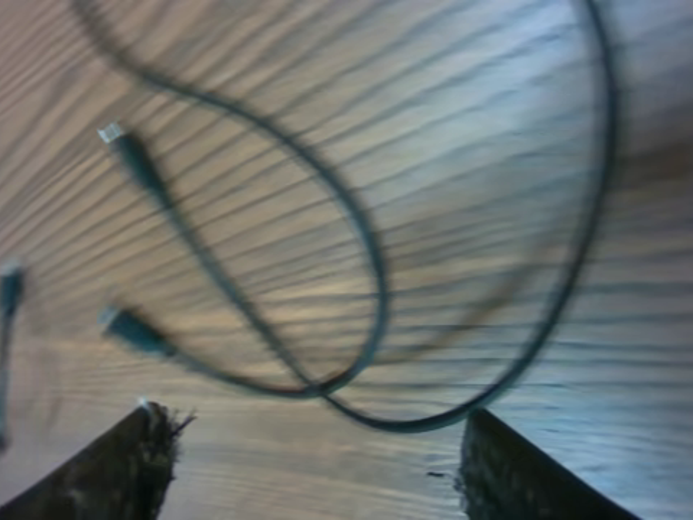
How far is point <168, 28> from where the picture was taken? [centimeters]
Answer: 17.4 centimeters
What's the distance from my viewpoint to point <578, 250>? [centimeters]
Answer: 13.5 centimeters
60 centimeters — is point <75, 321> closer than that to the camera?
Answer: Yes
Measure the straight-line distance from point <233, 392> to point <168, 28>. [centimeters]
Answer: 15.7 centimeters
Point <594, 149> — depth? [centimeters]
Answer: 12.6 centimeters
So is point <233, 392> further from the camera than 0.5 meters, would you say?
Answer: No
